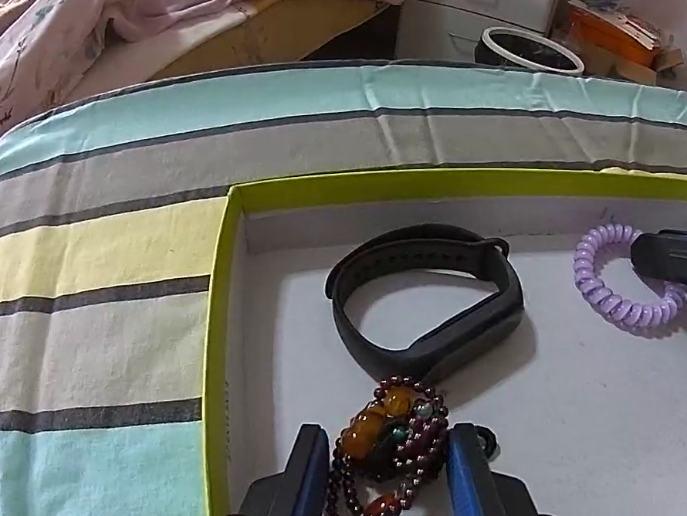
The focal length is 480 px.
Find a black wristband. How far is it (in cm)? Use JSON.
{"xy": [424, 246], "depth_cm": 16.5}
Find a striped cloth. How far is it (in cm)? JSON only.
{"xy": [42, 417], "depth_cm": 12.5}
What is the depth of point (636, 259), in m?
0.18
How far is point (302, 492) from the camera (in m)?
0.09
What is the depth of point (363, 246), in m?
0.16
